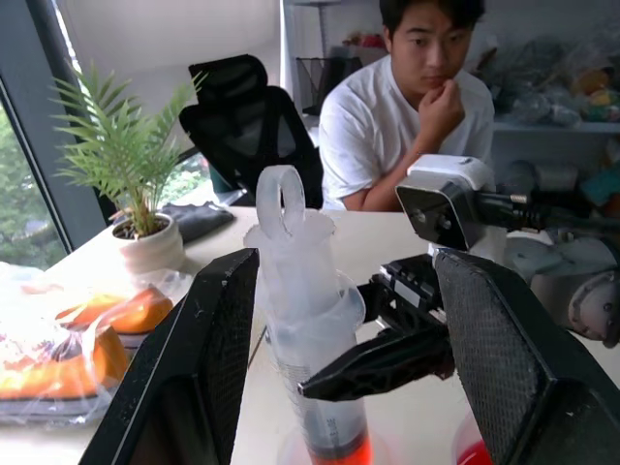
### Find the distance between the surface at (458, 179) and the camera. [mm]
184 mm

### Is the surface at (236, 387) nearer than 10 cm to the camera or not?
Yes

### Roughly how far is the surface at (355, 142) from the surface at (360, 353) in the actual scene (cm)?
77.7 cm

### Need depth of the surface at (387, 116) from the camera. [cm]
89.2 cm

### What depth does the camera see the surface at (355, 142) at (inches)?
35.2 in

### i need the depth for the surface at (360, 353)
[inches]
6.6 in

